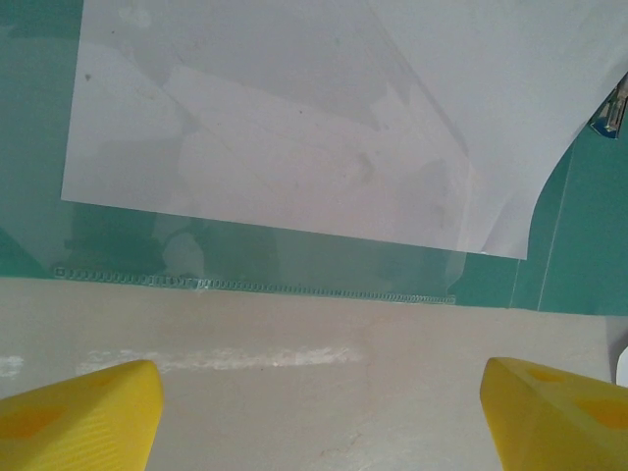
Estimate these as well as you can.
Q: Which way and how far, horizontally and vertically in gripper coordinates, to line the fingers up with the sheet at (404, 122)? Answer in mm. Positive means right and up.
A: (35, 45)
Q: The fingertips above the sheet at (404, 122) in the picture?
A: no
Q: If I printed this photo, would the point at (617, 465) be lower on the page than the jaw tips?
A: yes
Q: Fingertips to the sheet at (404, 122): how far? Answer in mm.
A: 111
